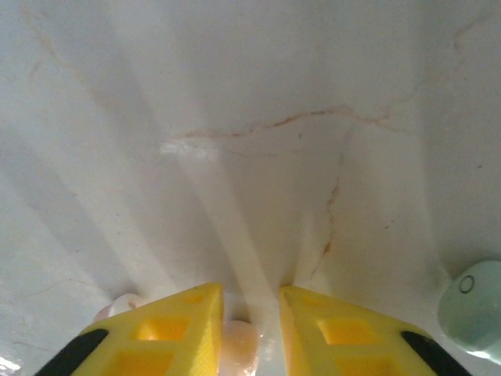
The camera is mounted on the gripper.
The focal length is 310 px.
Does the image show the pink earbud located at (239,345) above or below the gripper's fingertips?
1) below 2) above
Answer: 1
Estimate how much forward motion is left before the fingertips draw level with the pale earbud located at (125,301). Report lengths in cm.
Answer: 1.0 cm
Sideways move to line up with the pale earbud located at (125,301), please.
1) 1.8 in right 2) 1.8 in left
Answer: 2
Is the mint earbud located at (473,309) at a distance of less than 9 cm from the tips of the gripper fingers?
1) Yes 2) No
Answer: 1
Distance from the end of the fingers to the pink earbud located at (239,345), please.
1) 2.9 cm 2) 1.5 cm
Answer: 2
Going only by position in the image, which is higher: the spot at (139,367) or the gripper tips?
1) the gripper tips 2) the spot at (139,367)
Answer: 1
